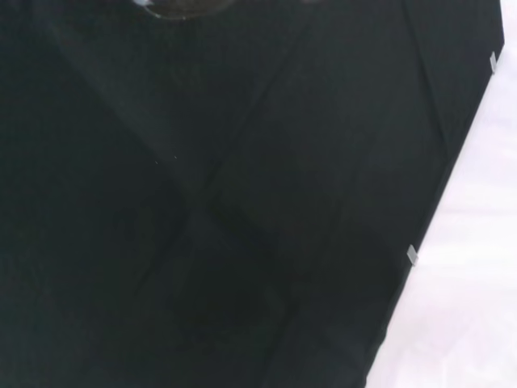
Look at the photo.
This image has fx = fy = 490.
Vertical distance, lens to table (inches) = 12
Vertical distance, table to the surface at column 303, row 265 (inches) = 0
